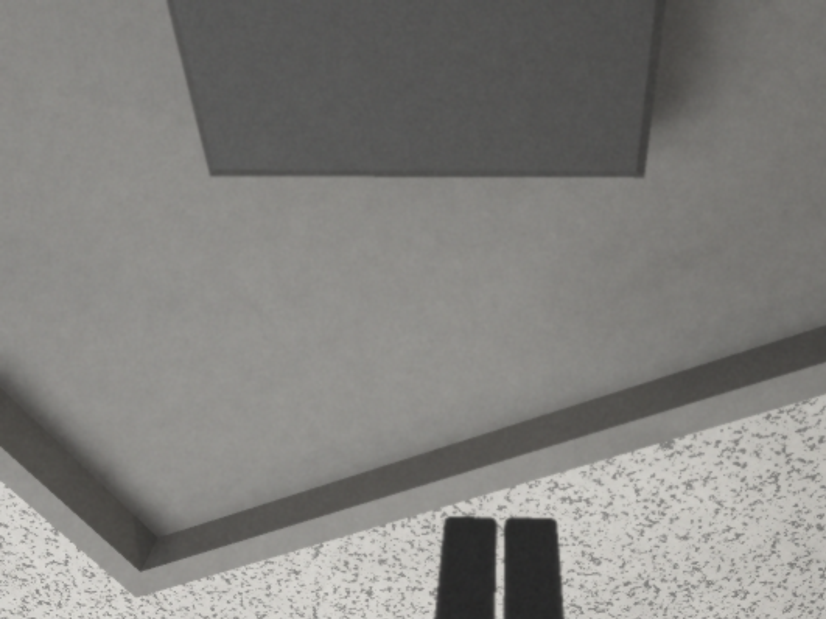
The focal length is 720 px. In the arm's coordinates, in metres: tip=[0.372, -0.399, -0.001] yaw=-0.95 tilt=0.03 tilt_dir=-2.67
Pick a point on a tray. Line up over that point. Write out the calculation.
Tray: pixel (464, 299)
Where the gripper would land: (503, 374)
Offset right in the image ≈ -0.007 m
Offset up in the image ≈ 0.015 m
Image right, in the arm's axes = (cos(yaw), sin(yaw)) = (cos(-0.95), sin(-0.95)) = (0.582, -0.813)
Image up, in the arm's axes = (-sin(yaw), cos(yaw)) = (0.813, 0.582)
Move = offset right · image right + offset up · image up = -0.007 · (0.582, -0.813) + 0.015 · (0.813, 0.582) = (0.008, 0.014) m
Target = tip + move = (0.372, -0.399) + (0.008, 0.014) = (0.380, -0.385) m
Distance to move = √(0.008² + 0.014²) = 0.016 m
Already lined up (within 0.02 m)? 0.016 < 0.02, so yes
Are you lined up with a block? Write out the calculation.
Block: pixel (422, 86)
Where the gripper would land: (503, 374)
Offset right in the image ≈ -0.009 m
Offset up in the image ≈ 0.052 m
Image right, in the arm's axes = (cos(yaw), sin(yaw)) = (cos(-0.95), sin(-0.95)) = (0.582, -0.813)
Image up, in the arm's axes = (-sin(yaw), cos(yaw)) = (0.813, 0.582)
Move = offset right · image right + offset up · image up = -0.009 · (0.582, -0.813) + 0.052 · (0.813, 0.582) = (0.037, 0.038) m
Target = tip + move = (0.372, -0.399) + (0.037, 0.038) = (0.409, -0.361) m
Distance to move = √(0.037² + 0.038²) = 0.053 m
Lined up (within 0.02 m)? 0.053 ≥ 0.02, so no
